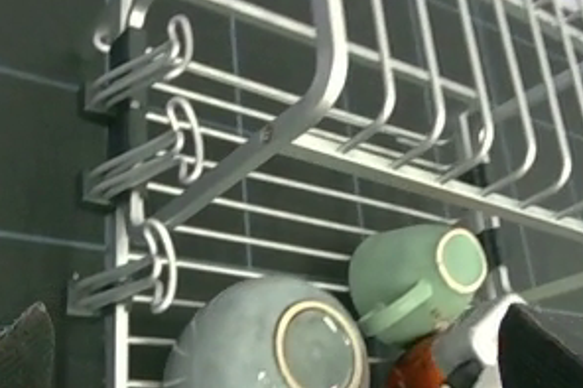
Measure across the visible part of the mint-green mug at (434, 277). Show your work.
True span ≈ 9.2 cm
Endpoints: (351, 298), (485, 265)
Span in the image = √((485 − 351)² + (298 − 265)²) = 138 px
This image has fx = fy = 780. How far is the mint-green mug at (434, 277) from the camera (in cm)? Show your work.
Depth = focal length × true span ÷ span in the image = 780 × 9.2 ÷ 138 = 52.0 cm
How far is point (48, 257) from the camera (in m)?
0.447
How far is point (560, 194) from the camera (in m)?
0.805
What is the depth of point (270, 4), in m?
0.638
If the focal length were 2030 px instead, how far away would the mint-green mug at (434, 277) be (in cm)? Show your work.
Depth = focal length × true span ÷ span in the image = 2030 × 9.2 ÷ 138 = 135.3 cm
